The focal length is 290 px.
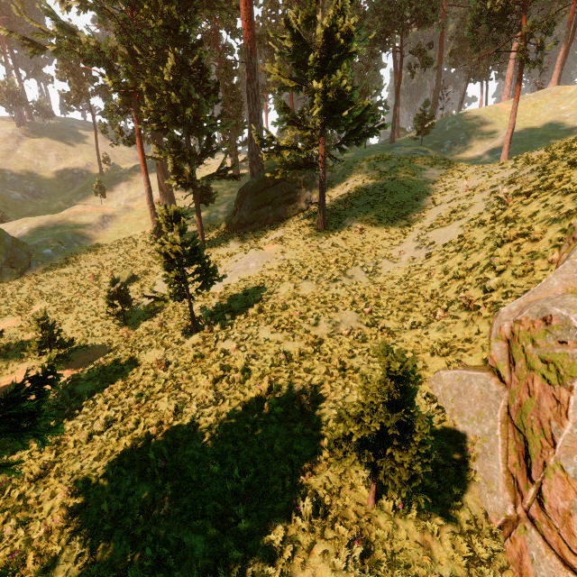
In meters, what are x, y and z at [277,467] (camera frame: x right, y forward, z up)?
(-0.26, 6.73, -4.17)

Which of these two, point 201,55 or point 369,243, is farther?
point 201,55

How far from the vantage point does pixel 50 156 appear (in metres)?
62.5

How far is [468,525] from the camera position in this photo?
5758 mm

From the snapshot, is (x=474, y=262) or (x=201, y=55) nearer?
(x=474, y=262)

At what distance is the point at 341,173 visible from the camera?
33656 mm

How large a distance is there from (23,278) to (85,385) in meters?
21.4

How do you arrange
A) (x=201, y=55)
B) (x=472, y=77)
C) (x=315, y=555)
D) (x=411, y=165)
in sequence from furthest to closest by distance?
1. (x=472, y=77)
2. (x=411, y=165)
3. (x=201, y=55)
4. (x=315, y=555)

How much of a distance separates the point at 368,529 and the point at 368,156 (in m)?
37.5

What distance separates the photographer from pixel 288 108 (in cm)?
2081

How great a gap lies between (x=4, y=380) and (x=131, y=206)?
123ft

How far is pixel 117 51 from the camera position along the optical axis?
982 inches

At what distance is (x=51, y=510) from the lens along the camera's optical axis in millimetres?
7410

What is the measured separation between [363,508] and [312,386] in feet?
11.6

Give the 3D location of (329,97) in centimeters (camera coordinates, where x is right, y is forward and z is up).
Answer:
(235, 1653, 1093)

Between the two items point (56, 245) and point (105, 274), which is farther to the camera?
point (56, 245)

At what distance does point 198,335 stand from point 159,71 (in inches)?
1037

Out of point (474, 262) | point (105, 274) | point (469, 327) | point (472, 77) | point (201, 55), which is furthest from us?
point (472, 77)

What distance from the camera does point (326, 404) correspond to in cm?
823

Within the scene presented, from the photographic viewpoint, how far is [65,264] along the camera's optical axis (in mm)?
28188

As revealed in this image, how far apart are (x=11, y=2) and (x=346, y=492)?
111 meters

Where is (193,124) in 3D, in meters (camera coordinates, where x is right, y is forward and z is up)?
(-7.57, 22.97, 13.03)

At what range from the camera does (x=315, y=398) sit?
8383mm
